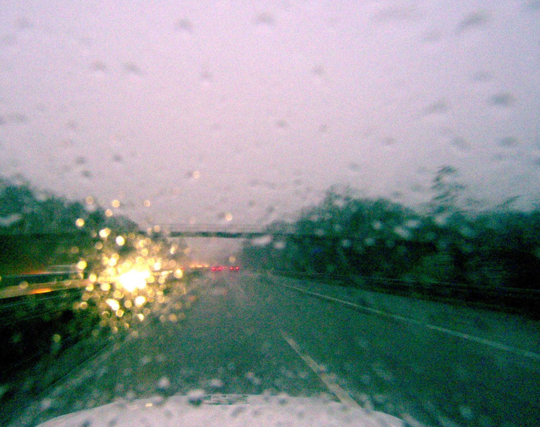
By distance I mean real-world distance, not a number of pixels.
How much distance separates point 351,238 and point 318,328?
37834 mm

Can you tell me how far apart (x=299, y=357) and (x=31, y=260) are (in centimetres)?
4386

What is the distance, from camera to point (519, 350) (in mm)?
6609

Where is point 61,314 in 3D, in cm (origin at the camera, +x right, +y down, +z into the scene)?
(-571, 268, 850)

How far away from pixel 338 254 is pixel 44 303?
135 feet

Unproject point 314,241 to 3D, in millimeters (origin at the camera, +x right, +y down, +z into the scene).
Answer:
(5368, 3544, 44566)

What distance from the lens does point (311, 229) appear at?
144 feet

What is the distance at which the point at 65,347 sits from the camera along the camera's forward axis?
574 centimetres

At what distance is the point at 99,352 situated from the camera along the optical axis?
529 centimetres

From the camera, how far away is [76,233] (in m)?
39.6

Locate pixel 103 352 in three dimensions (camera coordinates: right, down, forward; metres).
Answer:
(-2.90, 2.38, 5.45)

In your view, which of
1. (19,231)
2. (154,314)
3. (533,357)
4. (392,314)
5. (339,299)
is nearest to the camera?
(533,357)

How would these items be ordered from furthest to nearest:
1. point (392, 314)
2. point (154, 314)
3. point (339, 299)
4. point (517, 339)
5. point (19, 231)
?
point (19, 231), point (339, 299), point (392, 314), point (154, 314), point (517, 339)

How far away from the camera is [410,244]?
4620cm

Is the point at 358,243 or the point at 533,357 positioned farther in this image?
the point at 358,243

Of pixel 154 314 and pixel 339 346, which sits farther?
pixel 154 314

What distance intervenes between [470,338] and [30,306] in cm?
919

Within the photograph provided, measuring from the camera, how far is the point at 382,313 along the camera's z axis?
1150 centimetres

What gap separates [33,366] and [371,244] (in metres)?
44.0

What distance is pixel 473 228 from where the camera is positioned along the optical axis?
40.2 metres

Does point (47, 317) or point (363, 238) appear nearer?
point (47, 317)

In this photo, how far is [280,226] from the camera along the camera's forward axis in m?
43.2

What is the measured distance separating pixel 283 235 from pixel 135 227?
18.3 metres
